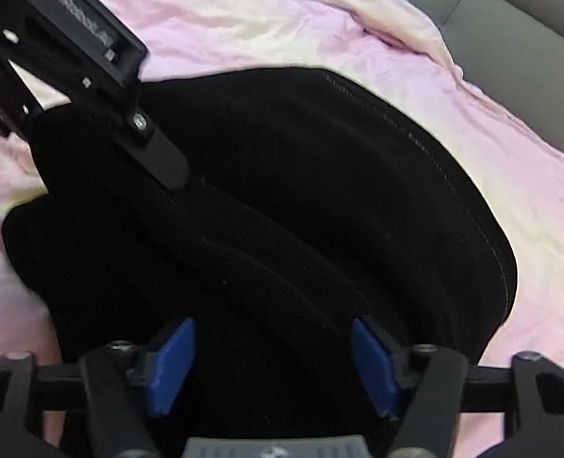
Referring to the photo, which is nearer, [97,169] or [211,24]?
[97,169]

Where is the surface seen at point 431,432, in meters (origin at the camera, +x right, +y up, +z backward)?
(0.023, -0.031, -0.064)

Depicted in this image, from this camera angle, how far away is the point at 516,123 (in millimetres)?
807

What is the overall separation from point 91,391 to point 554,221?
0.566 metres

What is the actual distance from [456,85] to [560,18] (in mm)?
500

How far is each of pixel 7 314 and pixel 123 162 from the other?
117 mm

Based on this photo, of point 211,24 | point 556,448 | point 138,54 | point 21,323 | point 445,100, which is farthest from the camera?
point 445,100

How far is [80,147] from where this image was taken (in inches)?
6.00

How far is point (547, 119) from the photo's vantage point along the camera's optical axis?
0.969m

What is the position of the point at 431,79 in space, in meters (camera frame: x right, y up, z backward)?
(0.256, 0.255, -0.750)

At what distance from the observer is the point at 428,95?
66.4cm

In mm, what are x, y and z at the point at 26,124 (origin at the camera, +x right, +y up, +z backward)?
(-95, 38, -154)

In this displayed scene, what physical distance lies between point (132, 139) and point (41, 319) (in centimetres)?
11.3

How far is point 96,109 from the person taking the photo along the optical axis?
0.145 m

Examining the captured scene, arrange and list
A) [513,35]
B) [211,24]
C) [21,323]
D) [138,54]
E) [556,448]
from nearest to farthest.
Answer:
[556,448]
[138,54]
[21,323]
[211,24]
[513,35]

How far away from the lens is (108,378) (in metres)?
0.079

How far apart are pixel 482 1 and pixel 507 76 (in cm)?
22.8

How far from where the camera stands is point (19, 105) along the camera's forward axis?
0.152 meters

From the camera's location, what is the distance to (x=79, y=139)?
151 millimetres

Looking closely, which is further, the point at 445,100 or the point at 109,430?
the point at 445,100

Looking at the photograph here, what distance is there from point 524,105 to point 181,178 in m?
1.075

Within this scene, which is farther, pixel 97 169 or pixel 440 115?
pixel 440 115

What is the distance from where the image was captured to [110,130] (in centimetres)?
14.9
